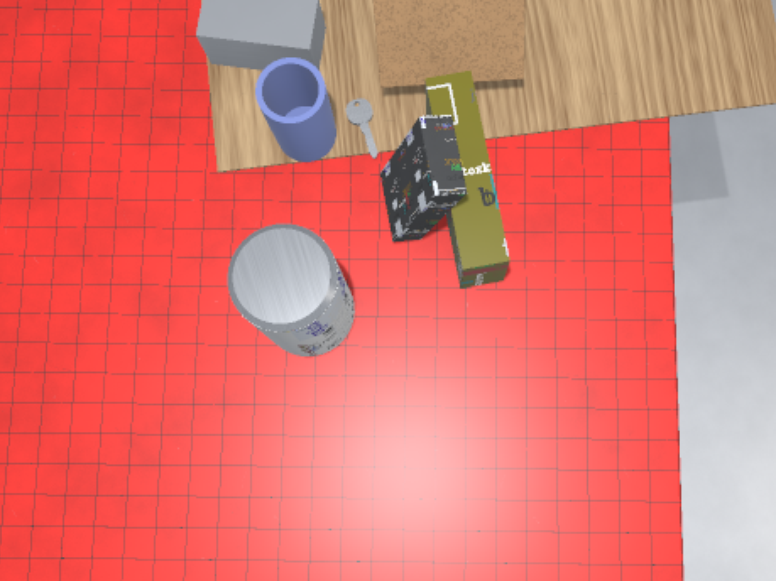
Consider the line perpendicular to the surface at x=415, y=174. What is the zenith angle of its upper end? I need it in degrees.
72 degrees

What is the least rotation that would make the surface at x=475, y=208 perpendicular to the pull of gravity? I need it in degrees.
0 degrees

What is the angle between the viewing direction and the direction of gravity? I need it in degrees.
12 degrees

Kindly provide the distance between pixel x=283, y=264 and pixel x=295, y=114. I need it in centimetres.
17.9 cm

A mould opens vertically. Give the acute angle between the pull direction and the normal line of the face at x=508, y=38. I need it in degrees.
46 degrees

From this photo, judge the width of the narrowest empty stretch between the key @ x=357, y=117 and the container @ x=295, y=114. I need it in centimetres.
1.1 cm

